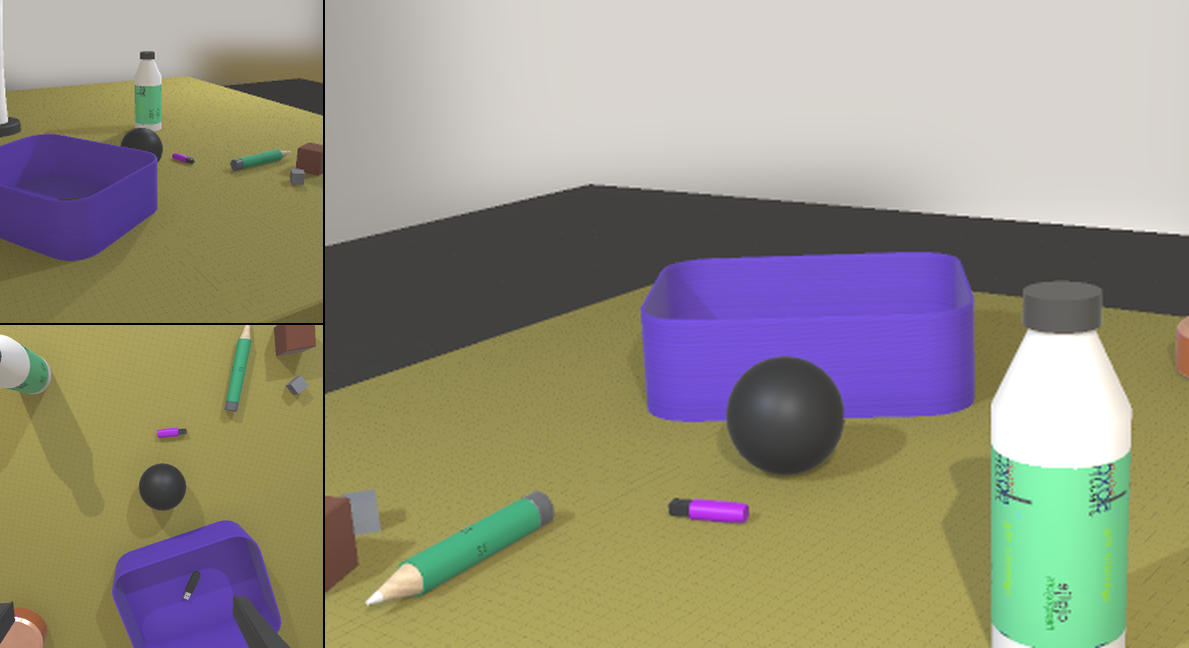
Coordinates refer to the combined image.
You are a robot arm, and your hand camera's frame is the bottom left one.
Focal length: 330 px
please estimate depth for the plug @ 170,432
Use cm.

47.7

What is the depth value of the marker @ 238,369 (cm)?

45.8

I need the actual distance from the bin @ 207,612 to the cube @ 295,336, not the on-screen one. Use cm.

42.3

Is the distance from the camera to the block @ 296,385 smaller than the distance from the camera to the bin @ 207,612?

yes

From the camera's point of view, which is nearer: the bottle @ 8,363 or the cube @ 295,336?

bottle

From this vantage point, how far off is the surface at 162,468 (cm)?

44.6

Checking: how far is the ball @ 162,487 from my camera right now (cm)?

43.4

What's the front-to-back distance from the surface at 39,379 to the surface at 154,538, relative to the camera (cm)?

10.4

